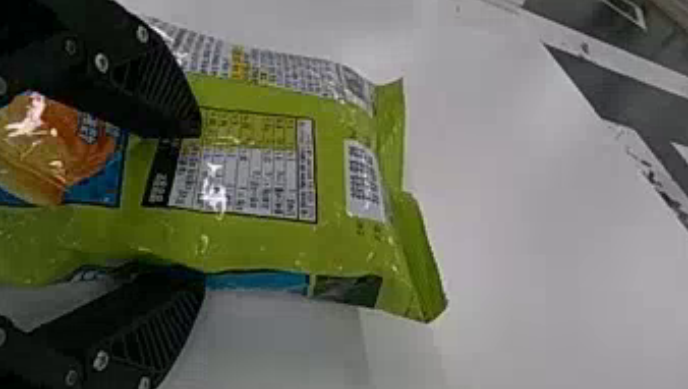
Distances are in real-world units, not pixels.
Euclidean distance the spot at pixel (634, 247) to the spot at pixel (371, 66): 268mm
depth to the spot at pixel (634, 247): 358mm
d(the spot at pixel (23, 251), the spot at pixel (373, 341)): 152mm
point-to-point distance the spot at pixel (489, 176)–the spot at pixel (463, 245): 90mm
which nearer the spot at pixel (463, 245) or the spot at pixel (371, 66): The spot at pixel (463, 245)
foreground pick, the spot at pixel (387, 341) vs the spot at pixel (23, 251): The spot at pixel (23, 251)
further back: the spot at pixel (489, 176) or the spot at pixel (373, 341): The spot at pixel (489, 176)
